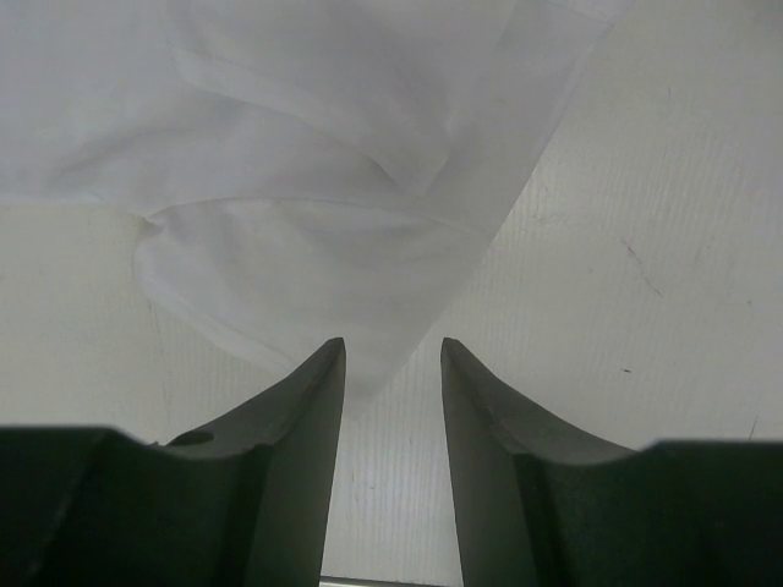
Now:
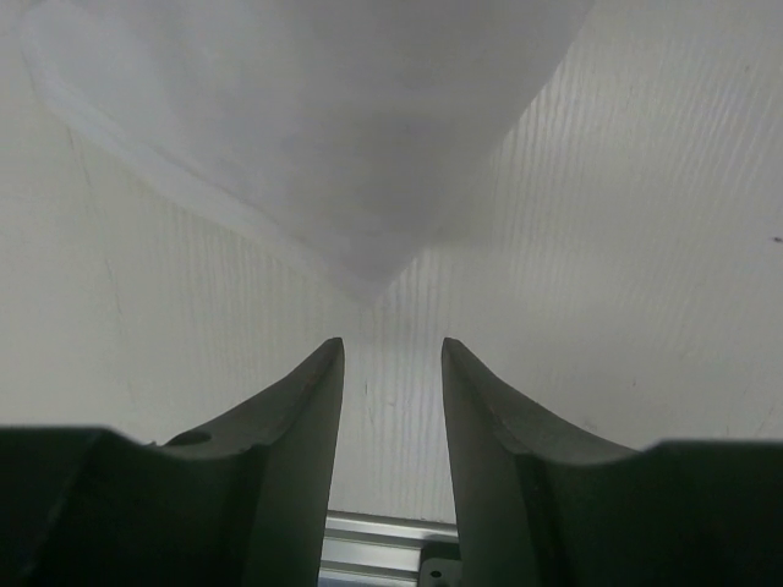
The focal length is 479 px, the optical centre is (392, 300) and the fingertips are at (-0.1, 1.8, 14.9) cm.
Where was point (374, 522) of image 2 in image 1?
[357, 585]
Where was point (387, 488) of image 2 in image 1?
[368, 556]
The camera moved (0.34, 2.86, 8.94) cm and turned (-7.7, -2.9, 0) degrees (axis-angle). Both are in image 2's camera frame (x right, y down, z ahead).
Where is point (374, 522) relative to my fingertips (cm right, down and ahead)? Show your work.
Same point in image 1: (357, 585)
Lens distortion: small, but there's too little parallax to triangulate reliably
Depth by eye: about 27.7 cm
Right of the camera: about -1.0 cm
Down from the camera: about 13.0 cm
From the fingertips = (right, down, depth) - fingertips = (-1.0, 13.0, 27.7) - (-0.1, 1.8, 14.9) = (-0.9, 11.2, 12.8) cm
If I closed now, would that point be between the fingertips? no
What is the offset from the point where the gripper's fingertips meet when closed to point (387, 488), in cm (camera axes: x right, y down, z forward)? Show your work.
Same point in image 1: (368, 556)
Lens distortion: small, but there's too little parallax to triangulate reliably
Depth by eye: about 26.4 cm
Right of the camera = (x - centre x) * depth / focal length = (387 - 392) * 26.4 / 479 = -0.3 cm
Down from the camera = (y - centre y) * depth / focal length = (488 - 300) * 26.4 / 479 = 10.4 cm
From the fingertips = (right, down, depth) - fingertips = (-0.3, 10.4, 26.4) - (-0.1, 1.8, 14.9) = (-0.2, 8.6, 11.5) cm
If I closed now, would that point be between the fingertips? no
